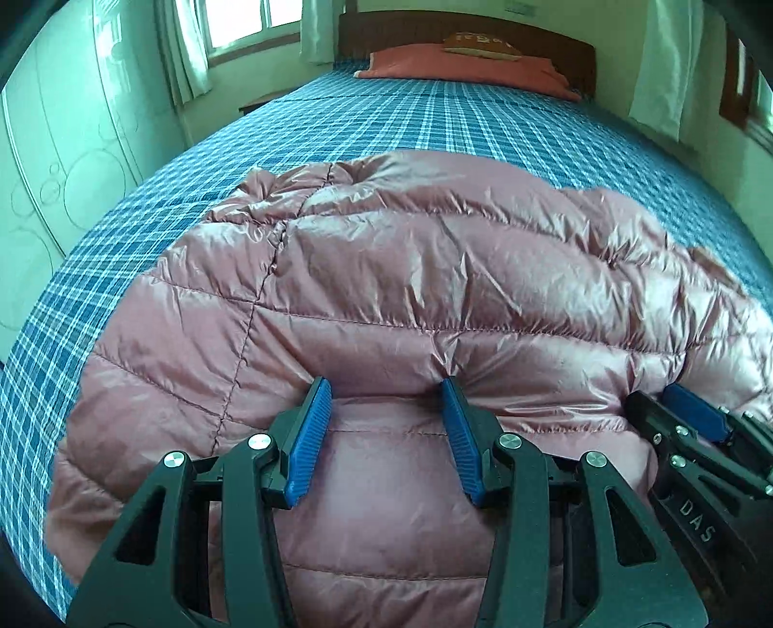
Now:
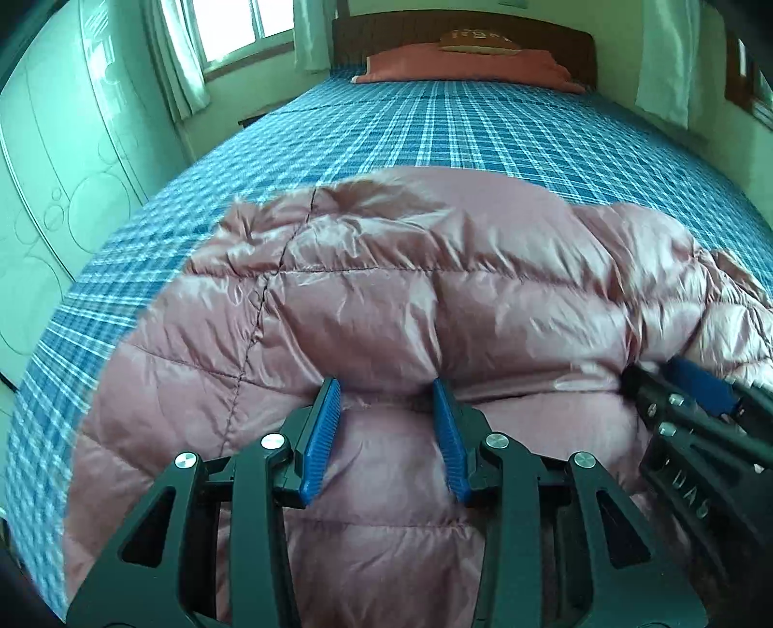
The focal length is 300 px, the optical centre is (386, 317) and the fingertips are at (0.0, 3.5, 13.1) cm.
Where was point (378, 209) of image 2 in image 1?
[389, 178]
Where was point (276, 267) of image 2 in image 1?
[294, 215]
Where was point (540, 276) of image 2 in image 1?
[527, 225]
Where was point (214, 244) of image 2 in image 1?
[232, 201]
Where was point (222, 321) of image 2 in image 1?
[244, 255]
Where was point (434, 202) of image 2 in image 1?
[436, 173]
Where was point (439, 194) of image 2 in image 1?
[441, 168]
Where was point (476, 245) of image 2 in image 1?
[474, 196]
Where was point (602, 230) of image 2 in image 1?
[581, 203]
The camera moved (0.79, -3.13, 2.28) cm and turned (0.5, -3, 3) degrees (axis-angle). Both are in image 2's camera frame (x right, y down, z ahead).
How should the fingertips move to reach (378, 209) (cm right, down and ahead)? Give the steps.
Match in image 1: (389, 178)
Lens distortion: too large to triangulate
Estimated depth ~ 15.3 cm
Right of the camera ~ -0.4 cm
Down from the camera ~ -5.7 cm
Offset = (right, down, depth) - fingertips = (-0.4, -5.7, 15.3) - (0.0, 3.5, 13.1) = (-0.4, -9.2, 2.2) cm
Would closing now pinch that exact spot? no
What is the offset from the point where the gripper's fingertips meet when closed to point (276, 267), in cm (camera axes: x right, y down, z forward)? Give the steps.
Match in image 1: (294, 215)
Lens distortion: too large to triangulate
Estimated depth ~ 14.1 cm
Right of the camera ~ -5.5 cm
Down from the camera ~ -2.5 cm
Offset = (right, down, depth) - fingertips = (-5.5, -2.5, 14.1) - (0.0, 3.5, 13.1) = (-5.5, -6.0, 1.0) cm
Would closing now pinch that exact spot? no
